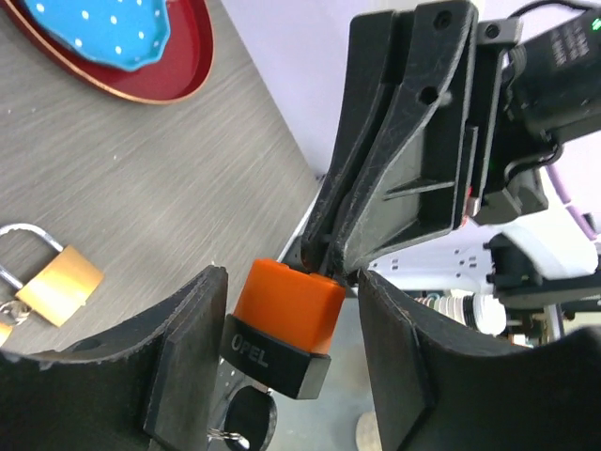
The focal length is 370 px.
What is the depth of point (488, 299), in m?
0.821
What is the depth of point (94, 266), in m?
0.388
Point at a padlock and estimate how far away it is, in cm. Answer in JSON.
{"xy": [278, 333], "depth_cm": 12.7}
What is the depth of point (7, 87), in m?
0.360
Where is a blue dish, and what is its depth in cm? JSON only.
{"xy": [124, 35], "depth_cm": 46.2}
